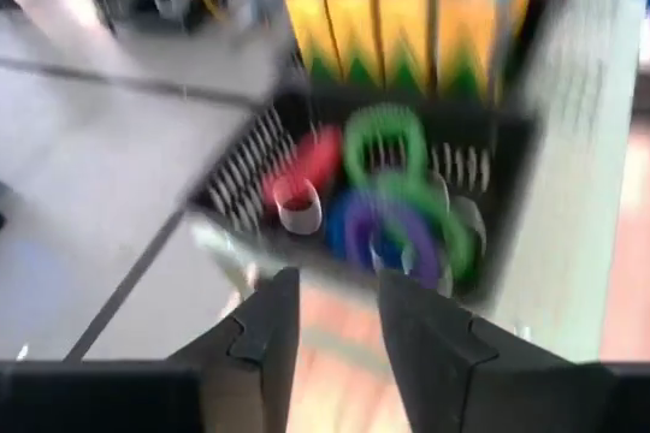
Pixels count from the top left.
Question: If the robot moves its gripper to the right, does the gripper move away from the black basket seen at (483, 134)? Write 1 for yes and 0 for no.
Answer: 0

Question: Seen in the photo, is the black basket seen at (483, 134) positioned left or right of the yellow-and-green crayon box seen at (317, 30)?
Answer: right

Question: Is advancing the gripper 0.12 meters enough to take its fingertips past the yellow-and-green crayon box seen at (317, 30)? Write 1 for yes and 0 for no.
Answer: 0

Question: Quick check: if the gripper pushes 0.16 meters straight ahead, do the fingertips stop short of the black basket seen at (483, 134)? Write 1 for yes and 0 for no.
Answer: 0

